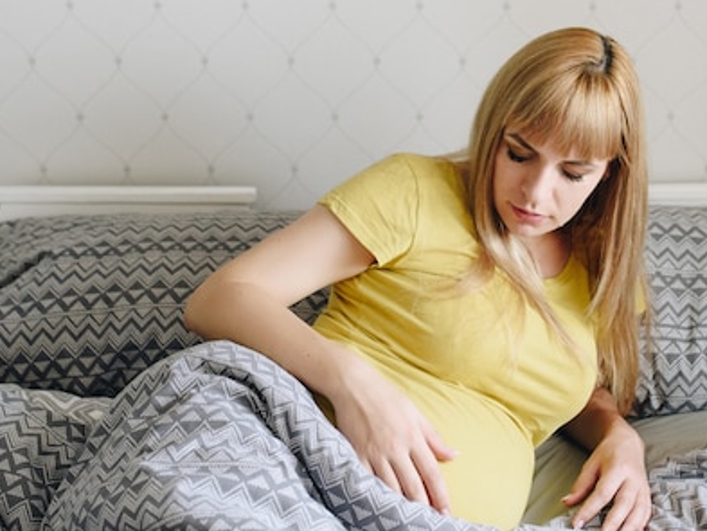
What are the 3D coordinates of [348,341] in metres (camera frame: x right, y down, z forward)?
(-0.01, 0.10, 1.41)

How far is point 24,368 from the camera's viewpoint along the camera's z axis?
166cm

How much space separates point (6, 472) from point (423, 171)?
0.62m

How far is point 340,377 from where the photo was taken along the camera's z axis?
4.06ft

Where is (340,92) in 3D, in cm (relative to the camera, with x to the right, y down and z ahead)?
(-2, -31, 197)

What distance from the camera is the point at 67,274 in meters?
1.73

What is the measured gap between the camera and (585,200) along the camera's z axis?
1.43m

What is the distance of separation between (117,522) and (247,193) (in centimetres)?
99

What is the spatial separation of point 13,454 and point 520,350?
0.62 metres

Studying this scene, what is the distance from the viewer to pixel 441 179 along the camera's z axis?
55.4 inches

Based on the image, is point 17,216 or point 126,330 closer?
point 126,330

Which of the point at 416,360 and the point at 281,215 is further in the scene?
the point at 281,215

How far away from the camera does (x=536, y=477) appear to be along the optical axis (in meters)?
1.53

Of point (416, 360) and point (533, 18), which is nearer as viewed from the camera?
point (416, 360)

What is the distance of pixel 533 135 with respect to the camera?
128 centimetres

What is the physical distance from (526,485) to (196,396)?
1.52 feet

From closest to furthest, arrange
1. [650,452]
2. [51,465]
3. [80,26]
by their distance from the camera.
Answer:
[51,465] → [650,452] → [80,26]

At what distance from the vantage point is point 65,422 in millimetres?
1332

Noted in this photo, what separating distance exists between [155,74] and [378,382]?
93 cm

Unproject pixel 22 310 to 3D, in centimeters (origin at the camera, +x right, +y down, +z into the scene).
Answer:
(-51, 7, 171)

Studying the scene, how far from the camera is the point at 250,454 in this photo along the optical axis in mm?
1117

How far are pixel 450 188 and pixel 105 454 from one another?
55 cm

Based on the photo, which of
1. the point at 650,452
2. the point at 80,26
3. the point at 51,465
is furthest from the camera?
the point at 80,26
